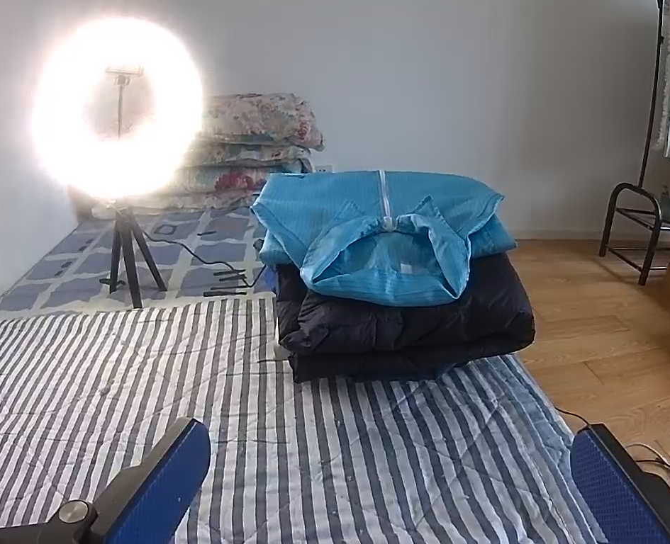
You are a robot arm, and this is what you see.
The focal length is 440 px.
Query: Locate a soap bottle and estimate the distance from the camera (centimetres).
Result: I can't spot any soap bottle.
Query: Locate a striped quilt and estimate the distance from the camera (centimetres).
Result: (312, 474), 39.2 cm
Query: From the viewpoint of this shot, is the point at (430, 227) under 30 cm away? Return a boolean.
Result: false
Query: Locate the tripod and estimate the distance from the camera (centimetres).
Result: (118, 114), 66.4 cm
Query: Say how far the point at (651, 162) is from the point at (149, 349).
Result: The point at (651, 162) and the point at (149, 349) sit about 231.9 cm from each other.
